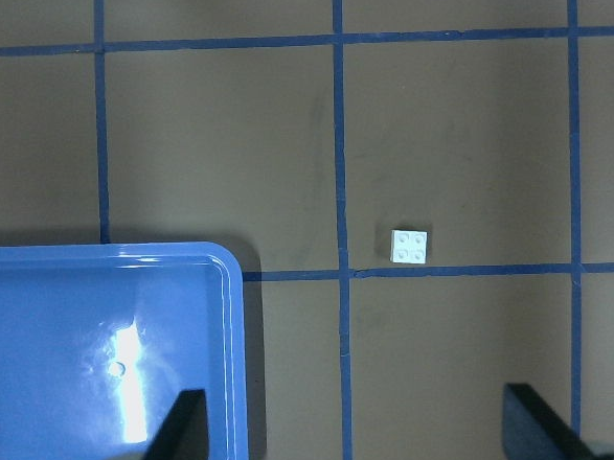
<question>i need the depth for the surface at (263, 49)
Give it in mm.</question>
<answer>489 mm or so.</answer>
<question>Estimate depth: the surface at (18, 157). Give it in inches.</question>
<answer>Roughly 19.9 in from the viewpoint.</answer>
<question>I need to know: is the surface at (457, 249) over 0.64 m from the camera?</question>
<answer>No.</answer>
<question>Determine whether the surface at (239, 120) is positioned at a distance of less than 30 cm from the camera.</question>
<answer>No.</answer>
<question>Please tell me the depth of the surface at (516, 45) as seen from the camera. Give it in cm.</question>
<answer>Estimated at 48.0 cm.</answer>
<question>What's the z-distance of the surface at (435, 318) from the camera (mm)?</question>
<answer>Depth: 498 mm.</answer>
